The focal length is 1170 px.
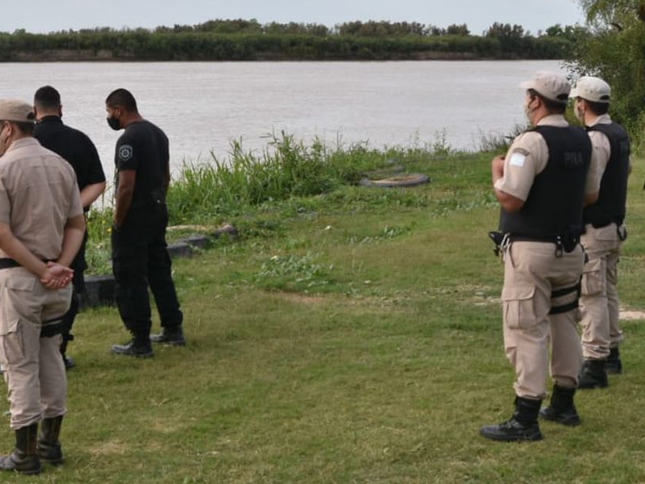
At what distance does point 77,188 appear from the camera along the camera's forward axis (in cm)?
602

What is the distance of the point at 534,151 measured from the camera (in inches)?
223

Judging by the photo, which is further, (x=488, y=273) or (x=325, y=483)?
(x=488, y=273)

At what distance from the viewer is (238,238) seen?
1382 centimetres

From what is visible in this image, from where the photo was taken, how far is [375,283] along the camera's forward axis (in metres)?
10.6

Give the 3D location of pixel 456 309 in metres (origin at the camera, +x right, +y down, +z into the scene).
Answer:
(1.08, 0.54, 9.35)

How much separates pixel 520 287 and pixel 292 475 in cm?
145

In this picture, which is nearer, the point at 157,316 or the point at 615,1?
the point at 157,316

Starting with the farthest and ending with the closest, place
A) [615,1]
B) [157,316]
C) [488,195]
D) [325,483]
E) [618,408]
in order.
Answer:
[615,1]
[488,195]
[157,316]
[618,408]
[325,483]

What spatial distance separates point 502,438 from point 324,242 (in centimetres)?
739

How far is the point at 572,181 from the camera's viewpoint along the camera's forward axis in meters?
5.75

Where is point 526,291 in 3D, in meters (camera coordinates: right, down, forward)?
(1.01, 0.24, 5.79)

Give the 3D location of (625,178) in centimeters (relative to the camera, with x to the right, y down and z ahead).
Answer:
(186, -39, 712)

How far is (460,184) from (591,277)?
12536mm

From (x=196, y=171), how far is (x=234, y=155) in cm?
75

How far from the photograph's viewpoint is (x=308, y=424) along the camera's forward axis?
645 centimetres

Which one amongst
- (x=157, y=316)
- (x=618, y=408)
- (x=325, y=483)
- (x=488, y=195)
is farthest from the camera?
(x=488, y=195)

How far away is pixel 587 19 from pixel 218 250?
4327 centimetres

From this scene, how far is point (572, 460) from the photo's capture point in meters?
5.67

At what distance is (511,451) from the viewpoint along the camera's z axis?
5.80 metres

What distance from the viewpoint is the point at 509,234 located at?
5829mm

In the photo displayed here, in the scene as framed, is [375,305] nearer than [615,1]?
Yes

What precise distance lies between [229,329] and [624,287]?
347 cm
